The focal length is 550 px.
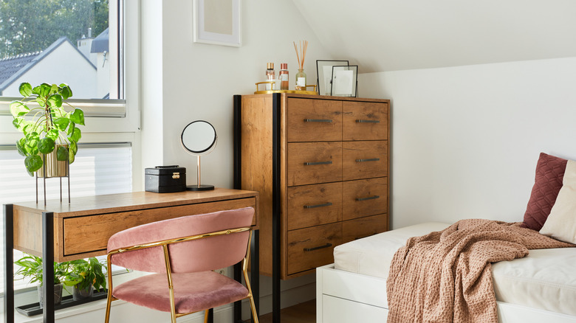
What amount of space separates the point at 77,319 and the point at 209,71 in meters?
1.43

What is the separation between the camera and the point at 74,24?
8.97ft

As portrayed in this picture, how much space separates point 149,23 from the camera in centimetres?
290

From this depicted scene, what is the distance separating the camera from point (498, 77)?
3186 millimetres

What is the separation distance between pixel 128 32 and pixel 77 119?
76cm

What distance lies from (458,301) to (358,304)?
57 centimetres

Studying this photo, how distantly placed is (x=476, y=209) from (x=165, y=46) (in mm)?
2022

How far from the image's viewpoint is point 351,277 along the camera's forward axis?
2658mm

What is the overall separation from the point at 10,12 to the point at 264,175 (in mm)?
1437

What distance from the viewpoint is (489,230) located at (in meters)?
2.57

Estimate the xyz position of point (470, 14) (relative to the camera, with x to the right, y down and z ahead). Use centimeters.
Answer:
(97, -79, 296)

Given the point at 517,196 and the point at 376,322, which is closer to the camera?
the point at 376,322

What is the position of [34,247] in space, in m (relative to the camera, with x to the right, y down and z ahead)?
(-0.98, 0.33, 2.13)

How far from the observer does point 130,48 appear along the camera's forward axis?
9.50 feet

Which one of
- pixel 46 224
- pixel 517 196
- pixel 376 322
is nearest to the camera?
pixel 46 224

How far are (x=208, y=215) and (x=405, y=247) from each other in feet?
3.00

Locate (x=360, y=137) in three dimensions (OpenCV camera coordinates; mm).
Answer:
(439, -146, 3369)

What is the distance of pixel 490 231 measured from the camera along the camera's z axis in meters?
2.50

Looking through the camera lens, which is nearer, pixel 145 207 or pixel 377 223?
pixel 145 207

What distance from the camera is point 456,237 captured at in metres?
2.48

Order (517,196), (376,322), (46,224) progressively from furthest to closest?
(517,196) > (376,322) > (46,224)

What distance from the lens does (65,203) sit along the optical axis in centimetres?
232

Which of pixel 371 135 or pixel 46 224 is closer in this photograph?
pixel 46 224
